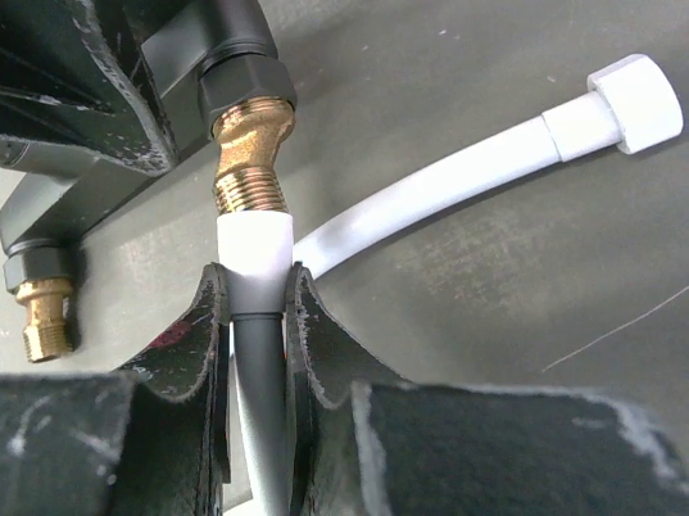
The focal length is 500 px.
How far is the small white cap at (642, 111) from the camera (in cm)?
12.8
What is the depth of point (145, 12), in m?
0.174
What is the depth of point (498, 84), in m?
0.160
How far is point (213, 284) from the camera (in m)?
0.131
